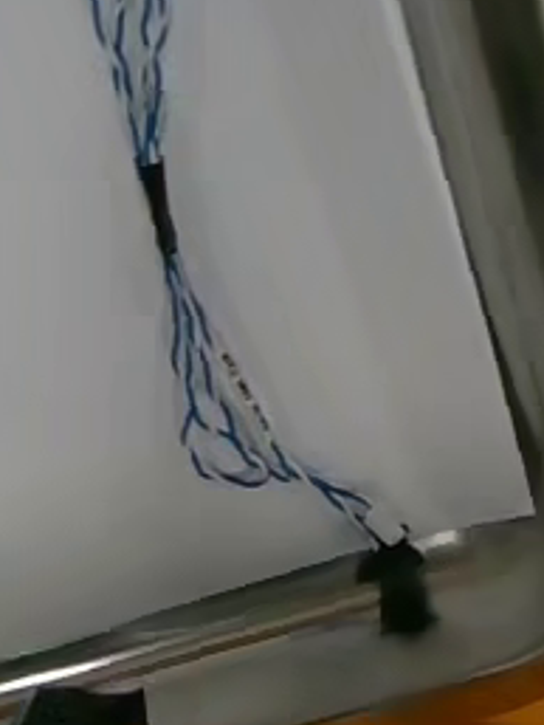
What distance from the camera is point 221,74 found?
21.6 centimetres

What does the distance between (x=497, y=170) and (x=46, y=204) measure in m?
0.090

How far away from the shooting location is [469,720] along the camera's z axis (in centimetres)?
24.5

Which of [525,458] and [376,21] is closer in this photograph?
[376,21]

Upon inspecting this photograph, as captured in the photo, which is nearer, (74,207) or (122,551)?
(74,207)

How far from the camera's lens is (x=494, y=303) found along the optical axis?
0.230 m

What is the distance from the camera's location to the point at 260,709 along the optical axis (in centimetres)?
25.0

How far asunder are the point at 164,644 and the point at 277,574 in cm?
2.9

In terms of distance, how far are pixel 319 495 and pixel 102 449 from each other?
48mm

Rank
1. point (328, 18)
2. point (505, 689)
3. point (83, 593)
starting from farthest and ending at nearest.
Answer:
1. point (83, 593)
2. point (505, 689)
3. point (328, 18)

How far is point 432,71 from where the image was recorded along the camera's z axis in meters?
0.212

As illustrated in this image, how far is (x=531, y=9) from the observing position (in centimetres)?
18.1

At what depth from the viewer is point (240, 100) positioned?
0.218m

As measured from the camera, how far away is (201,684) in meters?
0.258

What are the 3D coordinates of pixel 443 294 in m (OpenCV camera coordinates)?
(0.036, -0.014, 0.233)

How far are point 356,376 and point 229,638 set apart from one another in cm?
6.7

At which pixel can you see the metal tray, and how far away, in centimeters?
(486, 100), 19.5 centimeters

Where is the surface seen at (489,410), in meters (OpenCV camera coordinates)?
(0.047, 0.010, 0.243)
